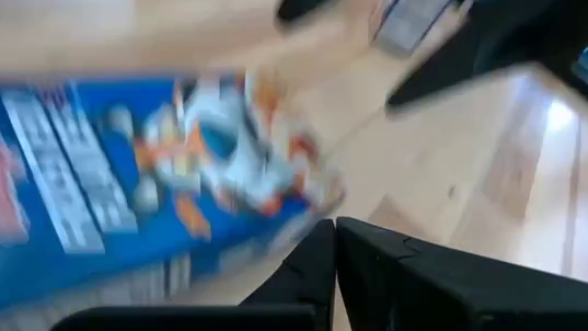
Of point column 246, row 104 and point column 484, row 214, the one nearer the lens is point column 246, row 104.
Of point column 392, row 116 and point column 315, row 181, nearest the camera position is point column 315, row 181.
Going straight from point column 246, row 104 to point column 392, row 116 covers 16.3 centimeters.
